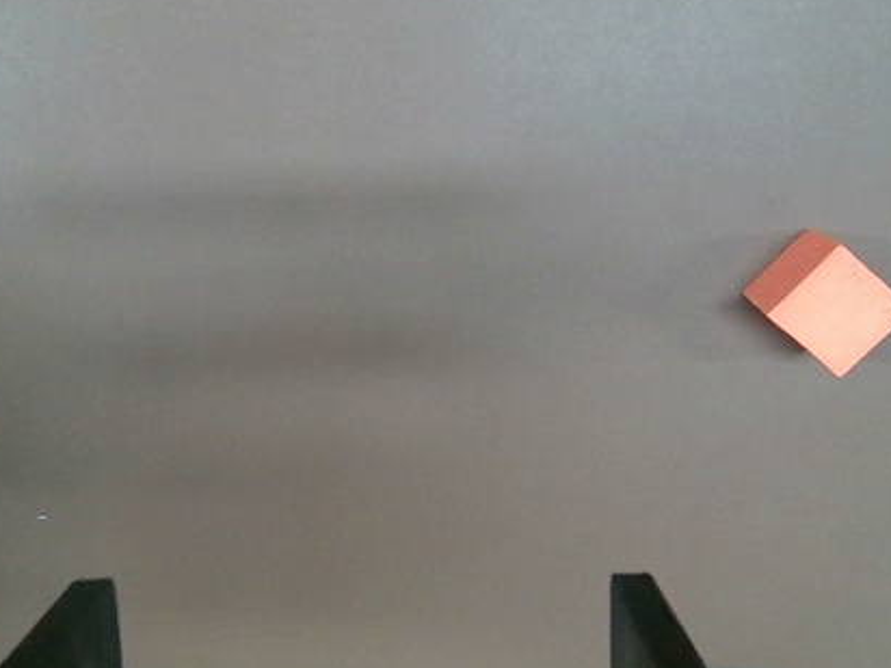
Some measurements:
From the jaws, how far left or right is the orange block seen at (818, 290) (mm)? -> right by 253
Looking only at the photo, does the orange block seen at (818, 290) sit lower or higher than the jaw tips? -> Higher
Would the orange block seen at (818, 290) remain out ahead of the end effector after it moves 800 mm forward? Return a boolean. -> False
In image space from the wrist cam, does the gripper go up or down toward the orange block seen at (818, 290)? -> up
